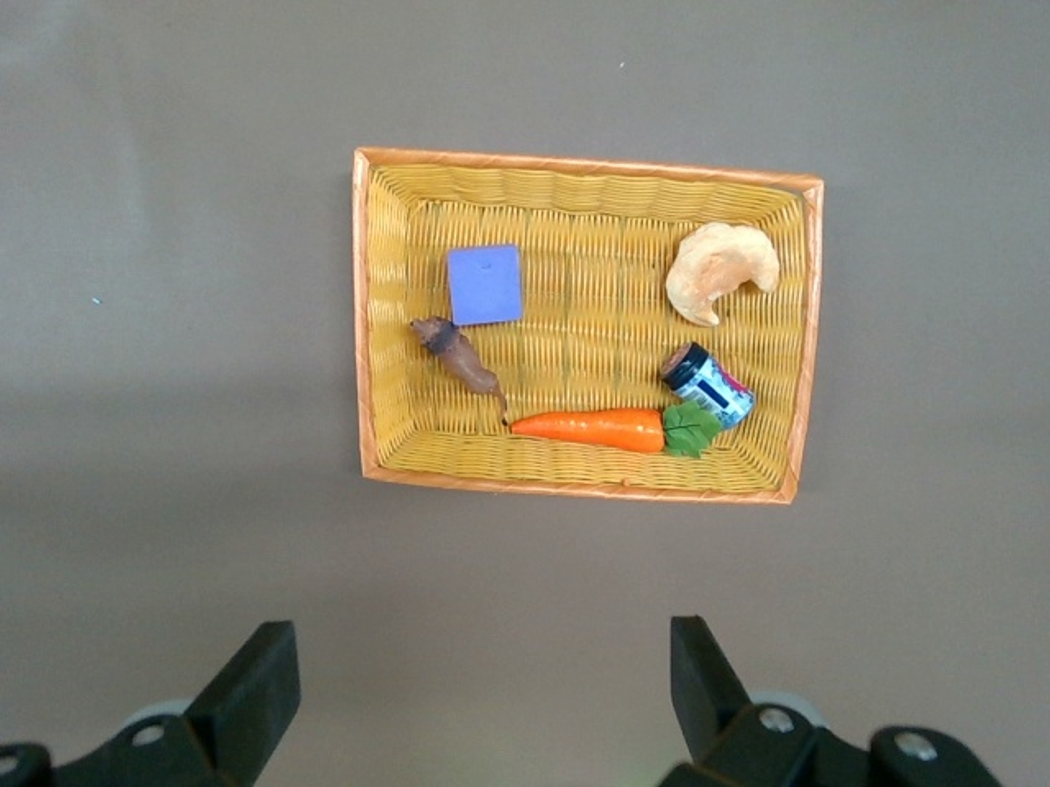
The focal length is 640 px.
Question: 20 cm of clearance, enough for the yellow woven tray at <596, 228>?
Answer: no

